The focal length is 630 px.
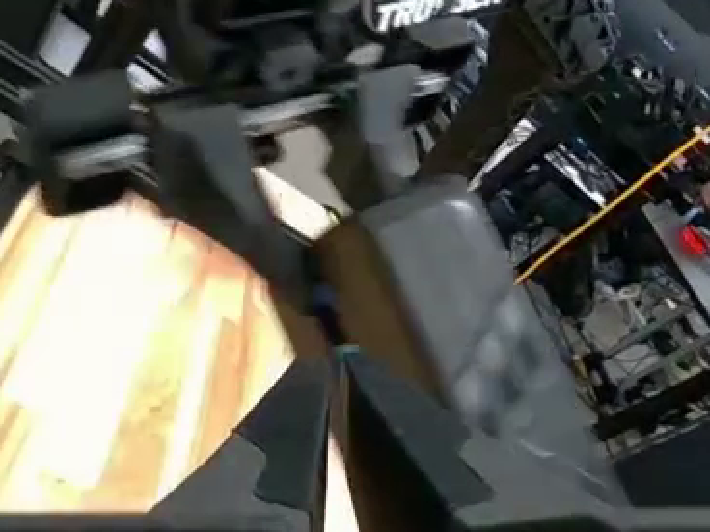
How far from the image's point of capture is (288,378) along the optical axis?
0.304 ft

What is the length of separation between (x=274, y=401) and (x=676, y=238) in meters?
3.469

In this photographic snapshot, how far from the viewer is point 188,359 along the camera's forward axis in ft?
1.740

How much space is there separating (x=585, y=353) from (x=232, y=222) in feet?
12.859

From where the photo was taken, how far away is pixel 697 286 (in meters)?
2.861

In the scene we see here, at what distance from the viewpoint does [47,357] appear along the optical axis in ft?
1.427

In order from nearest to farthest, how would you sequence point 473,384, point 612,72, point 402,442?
point 402,442
point 473,384
point 612,72

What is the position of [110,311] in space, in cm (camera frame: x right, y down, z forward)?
(-20.4, 3.8, 50.1)

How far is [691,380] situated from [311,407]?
3.106m

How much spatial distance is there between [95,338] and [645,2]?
275.5 centimetres

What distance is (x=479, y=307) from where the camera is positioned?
0.589ft

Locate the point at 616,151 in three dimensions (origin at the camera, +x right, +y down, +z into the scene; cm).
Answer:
(93.5, -41.7, 241.6)

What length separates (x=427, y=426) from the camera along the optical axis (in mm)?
78

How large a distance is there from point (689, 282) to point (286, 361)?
2652 mm

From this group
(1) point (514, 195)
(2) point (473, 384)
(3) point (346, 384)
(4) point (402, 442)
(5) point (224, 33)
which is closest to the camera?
(4) point (402, 442)

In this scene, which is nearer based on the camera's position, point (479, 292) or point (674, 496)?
point (479, 292)

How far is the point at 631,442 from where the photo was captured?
2941 mm

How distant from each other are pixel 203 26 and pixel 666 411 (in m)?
3.074

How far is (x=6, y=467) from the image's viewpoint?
369 millimetres

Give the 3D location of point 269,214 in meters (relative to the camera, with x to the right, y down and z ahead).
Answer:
(-0.031, -0.018, 0.217)

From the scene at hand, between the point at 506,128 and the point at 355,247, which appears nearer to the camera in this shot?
the point at 355,247

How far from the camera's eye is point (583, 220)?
2.808 meters

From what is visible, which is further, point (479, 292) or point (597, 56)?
point (597, 56)
